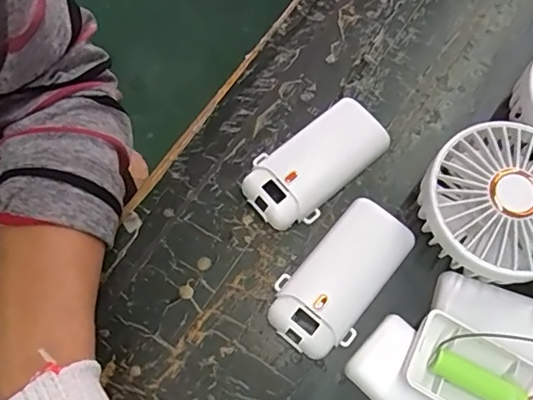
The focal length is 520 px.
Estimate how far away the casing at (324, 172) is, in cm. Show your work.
Edges: (258, 214), (365, 109)
True size ≈ 9.2 cm
Size in pixels = √((365 − 258)² + (214 − 109)²) = 150 px
Distance from the camera = focal length × true size ÷ size in pixels = 520 × 9.2 ÷ 150 = 31.9 cm
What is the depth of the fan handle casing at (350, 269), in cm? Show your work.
Edges: (392, 214), (289, 342)
True size ≈ 9.4 cm
Size in pixels = √((392 − 289)² + (342 − 214)²) = 164 px
Distance from the camera = focal length × true size ÷ size in pixels = 520 × 9.4 ÷ 164 = 29.8 cm
